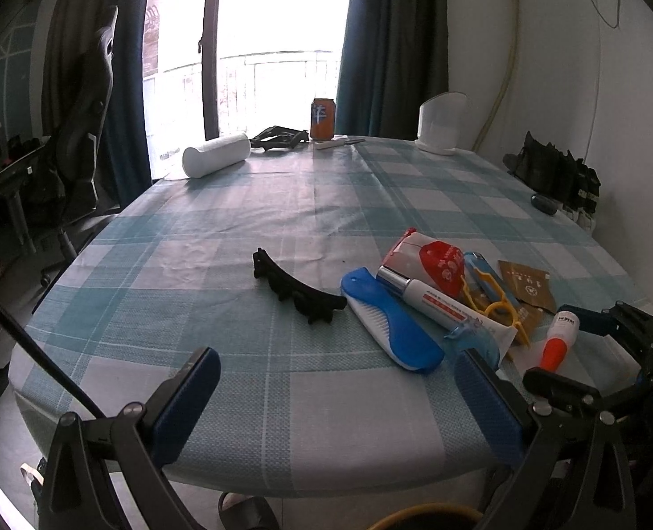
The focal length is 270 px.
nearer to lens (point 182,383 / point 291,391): point 182,383
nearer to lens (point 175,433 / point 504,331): point 175,433
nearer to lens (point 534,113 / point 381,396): point 381,396
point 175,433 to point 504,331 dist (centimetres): 18
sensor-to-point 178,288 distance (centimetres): 19
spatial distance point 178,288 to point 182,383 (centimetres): 14
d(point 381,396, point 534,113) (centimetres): 171
